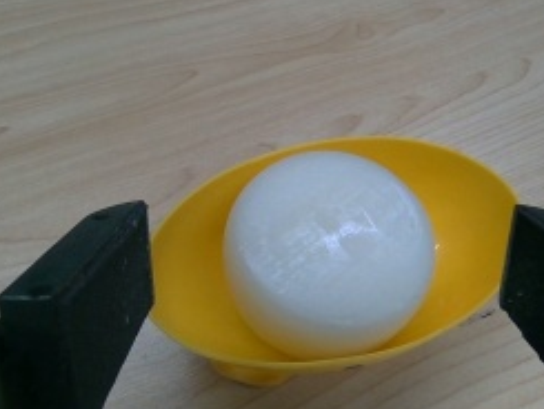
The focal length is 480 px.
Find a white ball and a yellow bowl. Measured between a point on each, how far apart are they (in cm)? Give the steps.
White ball: at (329, 243), depth ≈ 14.0 cm
Yellow bowl: at (465, 194), depth ≈ 17.4 cm
Gap in the image plane ≈ 5.4 cm
Depth gap = 17.4 − 14.0 = 3.4 cm
Straight-line distance = √(gap in the image plane² + depth gap²) = √(5.4² + 3.4²) = 6.4 cm
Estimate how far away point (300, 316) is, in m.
0.133
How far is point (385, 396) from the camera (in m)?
0.182
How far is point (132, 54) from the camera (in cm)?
26.7
